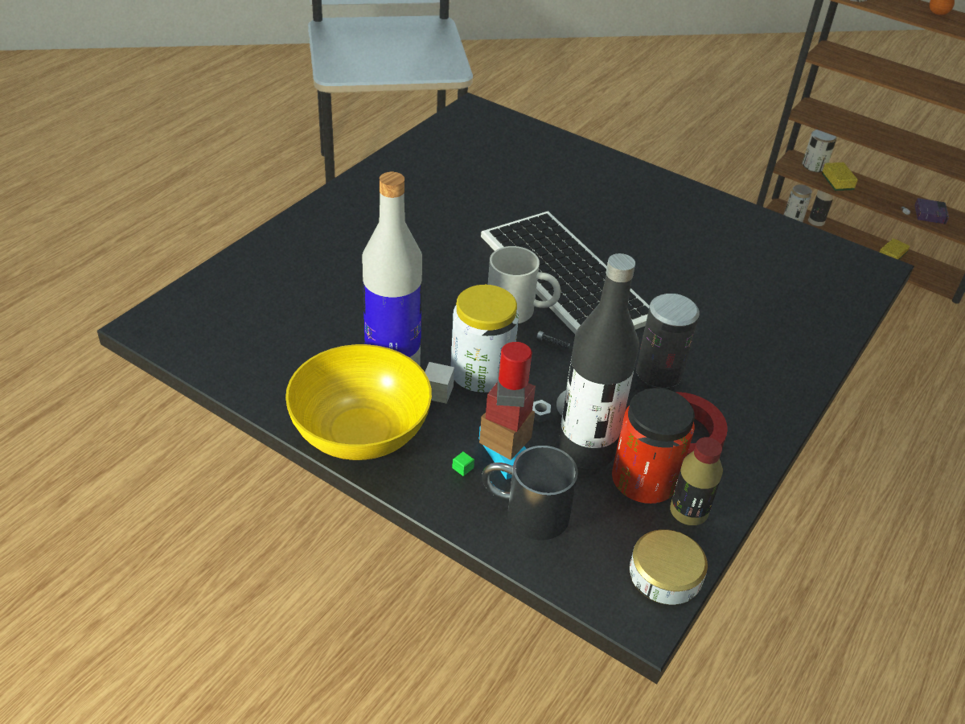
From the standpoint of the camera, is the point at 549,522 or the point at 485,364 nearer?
the point at 549,522

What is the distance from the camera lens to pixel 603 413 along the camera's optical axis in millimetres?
1213

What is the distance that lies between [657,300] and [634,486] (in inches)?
10.51

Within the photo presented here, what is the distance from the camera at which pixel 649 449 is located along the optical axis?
3.855 ft

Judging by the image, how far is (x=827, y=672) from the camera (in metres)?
2.013

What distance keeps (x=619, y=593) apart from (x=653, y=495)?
14.0 cm

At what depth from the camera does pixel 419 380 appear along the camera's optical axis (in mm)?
1305

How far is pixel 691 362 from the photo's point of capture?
1.441 m

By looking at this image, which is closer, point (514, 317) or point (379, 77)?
point (514, 317)

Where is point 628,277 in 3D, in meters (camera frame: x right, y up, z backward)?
(0.160, 0.092, -1.103)

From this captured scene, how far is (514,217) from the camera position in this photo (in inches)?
66.15

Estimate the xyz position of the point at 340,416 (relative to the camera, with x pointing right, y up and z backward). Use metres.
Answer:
(-0.186, -0.071, -1.318)

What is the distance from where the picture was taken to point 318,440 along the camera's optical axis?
120.2cm

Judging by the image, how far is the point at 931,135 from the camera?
364.0 cm

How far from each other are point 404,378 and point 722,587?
1124 mm

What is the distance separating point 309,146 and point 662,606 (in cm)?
254.7

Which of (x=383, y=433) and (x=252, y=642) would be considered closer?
(x=383, y=433)

